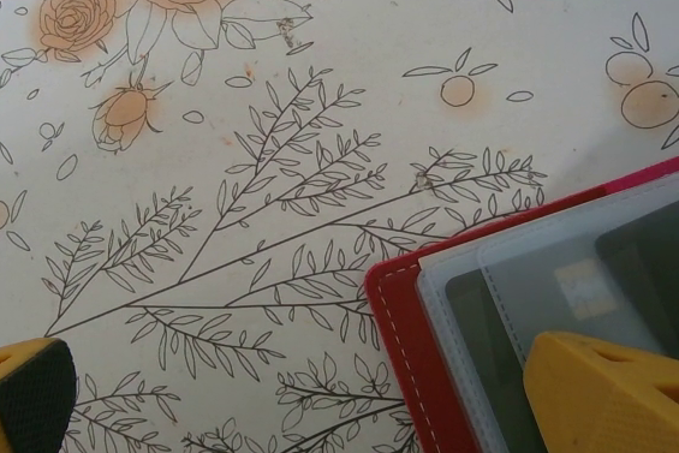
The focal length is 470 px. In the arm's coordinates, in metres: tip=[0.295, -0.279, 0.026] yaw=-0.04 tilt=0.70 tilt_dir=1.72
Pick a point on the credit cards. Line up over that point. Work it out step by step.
Credit cards: at (637, 262)
Where the gripper would land: (313, 350)
Offset right in the picture: about 0.069 m
Offset up in the picture: about 0.018 m
Picture right, in the arm's axes = (cos(yaw), sin(yaw)) = (cos(-0.04), sin(-0.04)) = (0.999, -0.040)
Picture up, in the arm's axes = (-sin(yaw), cos(yaw)) = (0.040, 0.999)
Move = offset right * picture right + offset up * picture up = 0.069 * (0.999, -0.040) + 0.018 * (0.040, 0.999) = (0.070, 0.015) m
Target = tip + move = (0.295, -0.279) + (0.070, 0.015) = (0.365, -0.264) m
Length of the move = sqrt(0.070^2 + 0.015^2) = 0.072 m
Lined up already (within 0.02 m)? 0.072 >= 0.02, so no
